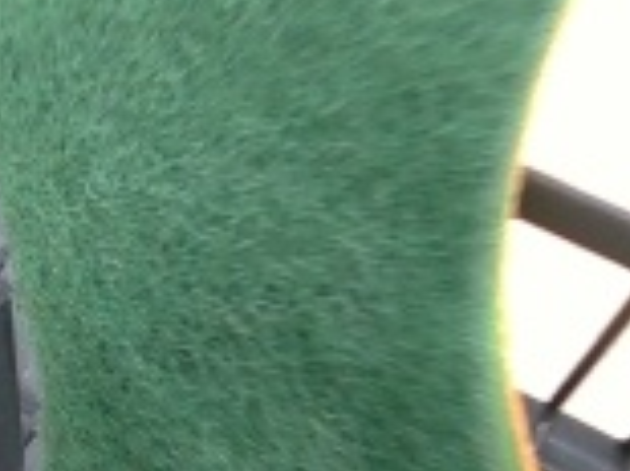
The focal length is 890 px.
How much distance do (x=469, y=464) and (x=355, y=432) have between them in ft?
0.044

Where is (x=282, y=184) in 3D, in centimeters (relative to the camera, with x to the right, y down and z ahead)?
(-0.4, -0.6, 10.0)

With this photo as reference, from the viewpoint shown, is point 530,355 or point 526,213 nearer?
point 526,213

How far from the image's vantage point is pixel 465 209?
9.7 cm

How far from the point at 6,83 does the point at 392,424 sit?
6.3 centimetres

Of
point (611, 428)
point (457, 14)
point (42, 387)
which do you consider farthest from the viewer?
point (611, 428)

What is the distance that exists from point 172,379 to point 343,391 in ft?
0.071

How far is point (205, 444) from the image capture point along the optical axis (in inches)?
4.23

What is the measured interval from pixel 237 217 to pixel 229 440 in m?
0.028

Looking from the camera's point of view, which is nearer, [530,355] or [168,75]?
[168,75]

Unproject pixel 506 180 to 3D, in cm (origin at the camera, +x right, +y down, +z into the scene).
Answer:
(2.0, -0.6, 9.7)

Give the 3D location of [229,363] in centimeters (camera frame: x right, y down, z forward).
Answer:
(-1.0, 1.5, 10.5)

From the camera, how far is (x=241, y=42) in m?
0.100

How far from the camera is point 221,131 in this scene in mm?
101

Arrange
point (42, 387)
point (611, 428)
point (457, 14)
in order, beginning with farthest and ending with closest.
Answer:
point (611, 428) > point (42, 387) > point (457, 14)

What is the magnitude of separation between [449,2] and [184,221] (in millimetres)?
38

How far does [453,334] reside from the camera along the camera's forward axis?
0.098 m

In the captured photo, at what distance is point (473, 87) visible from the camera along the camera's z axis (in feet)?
0.315

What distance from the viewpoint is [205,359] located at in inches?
4.17

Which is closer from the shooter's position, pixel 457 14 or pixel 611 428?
pixel 457 14

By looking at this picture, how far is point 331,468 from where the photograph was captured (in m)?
0.103

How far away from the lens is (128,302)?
0.353 ft
